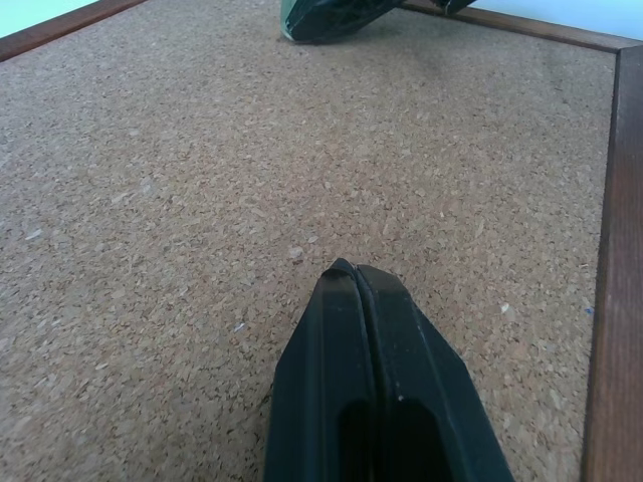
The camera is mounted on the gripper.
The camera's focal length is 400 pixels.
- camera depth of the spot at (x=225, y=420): 84 mm
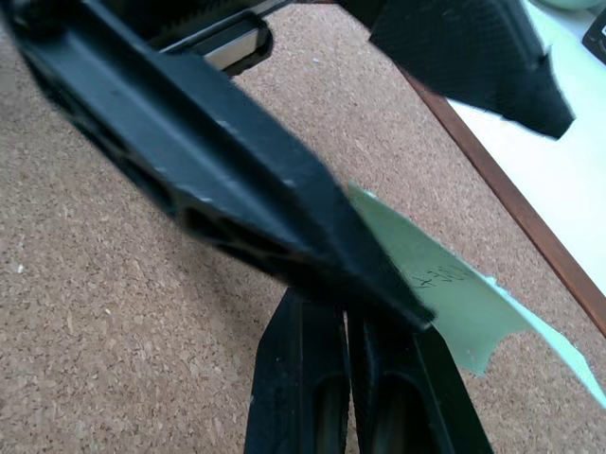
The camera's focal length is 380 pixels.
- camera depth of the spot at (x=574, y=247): 231 mm
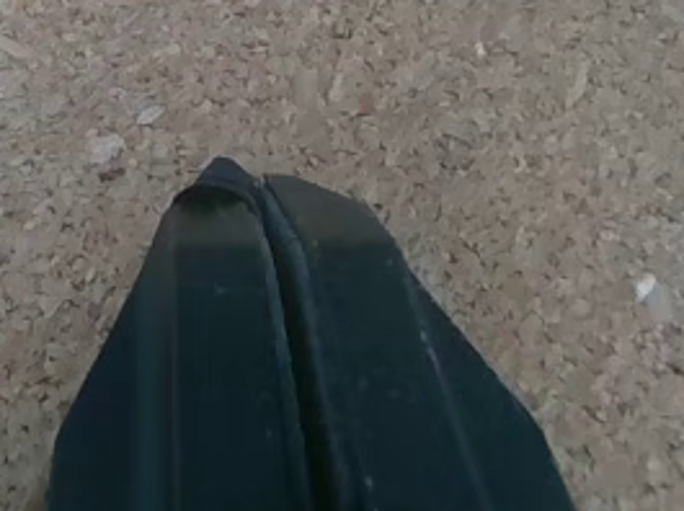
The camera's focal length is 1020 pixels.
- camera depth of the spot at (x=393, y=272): 85 mm
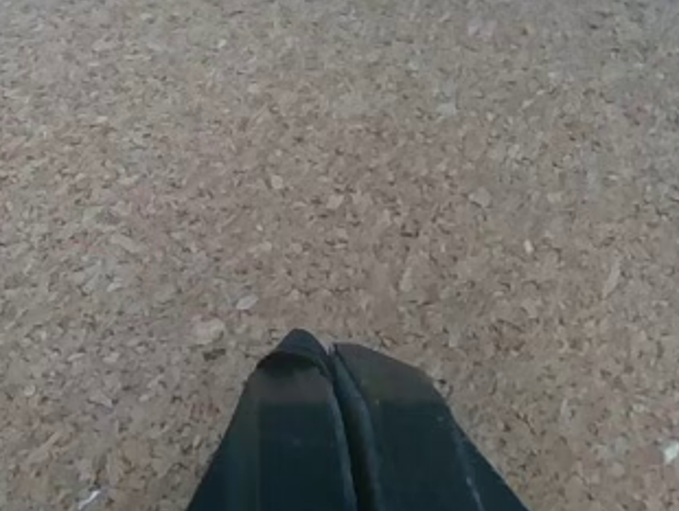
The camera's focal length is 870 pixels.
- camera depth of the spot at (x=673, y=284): 126 mm
